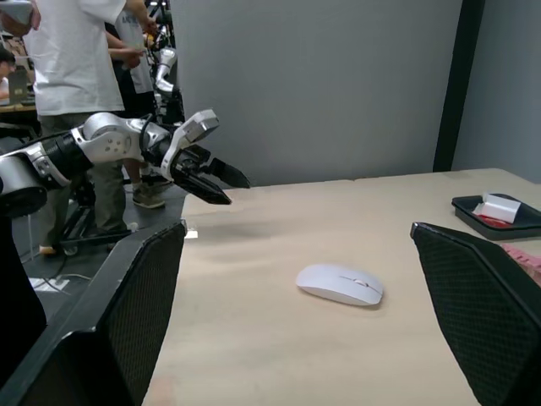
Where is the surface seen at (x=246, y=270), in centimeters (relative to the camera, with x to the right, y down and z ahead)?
(-3.7, 9.6, 47.3)

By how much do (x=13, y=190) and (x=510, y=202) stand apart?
72.0cm

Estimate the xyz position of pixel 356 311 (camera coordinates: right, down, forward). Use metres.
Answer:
(0.100, 0.129, 0.393)

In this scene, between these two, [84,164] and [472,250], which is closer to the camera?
[472,250]

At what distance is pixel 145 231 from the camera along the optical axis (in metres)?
0.09

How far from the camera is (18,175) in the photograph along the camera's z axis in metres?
0.40

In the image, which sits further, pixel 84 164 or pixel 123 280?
pixel 84 164

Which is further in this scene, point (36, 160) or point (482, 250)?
point (36, 160)

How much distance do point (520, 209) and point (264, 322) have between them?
0.48 metres

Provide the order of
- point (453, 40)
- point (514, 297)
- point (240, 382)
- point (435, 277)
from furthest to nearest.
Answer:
point (453, 40) → point (240, 382) → point (435, 277) → point (514, 297)

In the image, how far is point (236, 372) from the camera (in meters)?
0.32

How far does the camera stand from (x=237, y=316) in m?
0.39

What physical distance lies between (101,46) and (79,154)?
1071mm

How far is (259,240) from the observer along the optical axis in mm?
543

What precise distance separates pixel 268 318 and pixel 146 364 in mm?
335

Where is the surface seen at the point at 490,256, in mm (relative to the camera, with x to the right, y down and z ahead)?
(48, 12, 72)

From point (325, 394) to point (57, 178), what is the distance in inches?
16.30

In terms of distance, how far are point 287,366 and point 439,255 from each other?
0.932 ft

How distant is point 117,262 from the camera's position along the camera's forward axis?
0.07 meters

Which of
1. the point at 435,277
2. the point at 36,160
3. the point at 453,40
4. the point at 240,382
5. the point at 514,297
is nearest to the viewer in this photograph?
the point at 514,297

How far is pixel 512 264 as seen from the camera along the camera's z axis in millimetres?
71

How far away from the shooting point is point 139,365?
0.223 ft

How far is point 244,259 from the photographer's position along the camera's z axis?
49.7cm
